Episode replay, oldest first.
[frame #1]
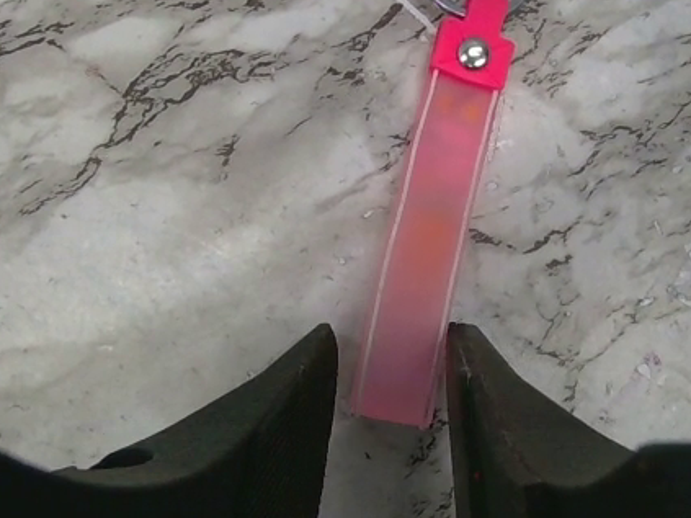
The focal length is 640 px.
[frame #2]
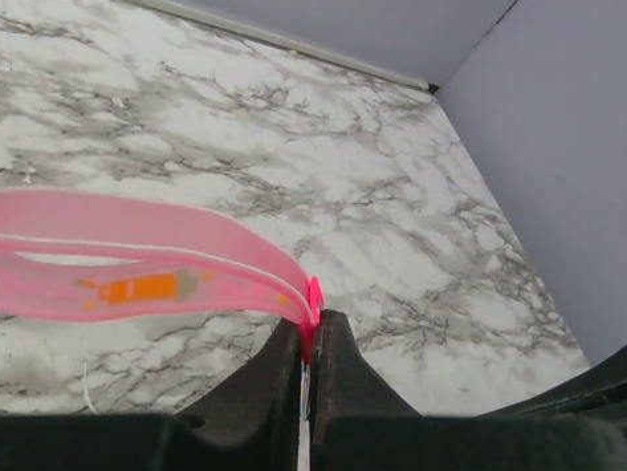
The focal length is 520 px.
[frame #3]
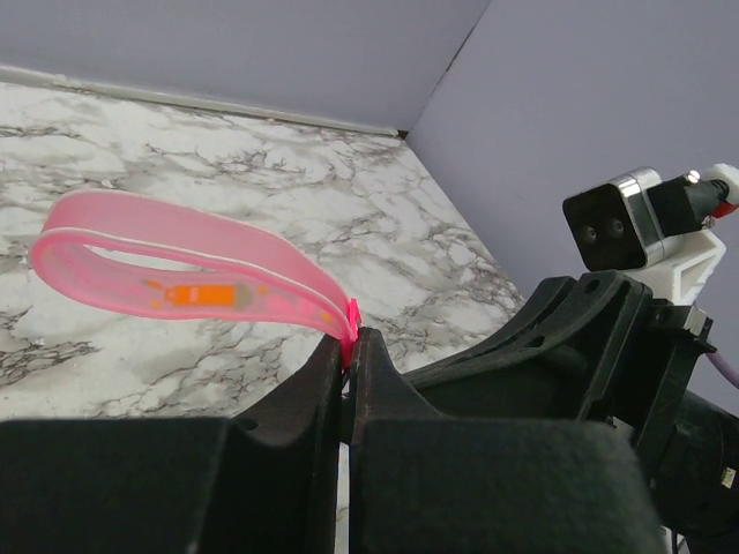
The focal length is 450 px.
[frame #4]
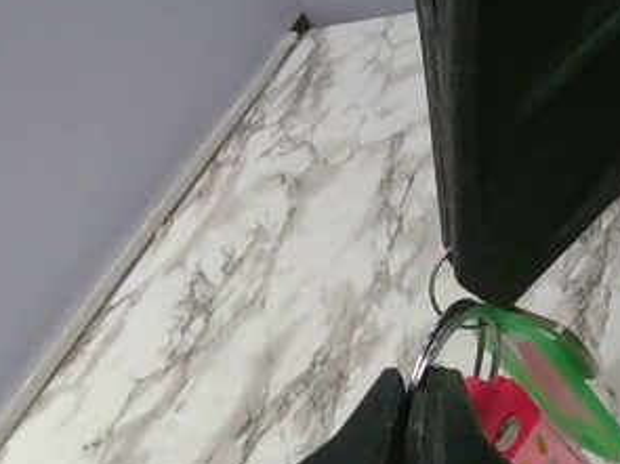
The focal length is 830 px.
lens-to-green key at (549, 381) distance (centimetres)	16.0
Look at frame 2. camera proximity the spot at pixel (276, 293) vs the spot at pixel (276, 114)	spot at pixel (276, 293)
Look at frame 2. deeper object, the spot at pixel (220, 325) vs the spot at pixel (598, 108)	spot at pixel (598, 108)
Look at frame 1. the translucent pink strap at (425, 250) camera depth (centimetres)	15.3
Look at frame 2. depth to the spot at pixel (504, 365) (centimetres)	52.6
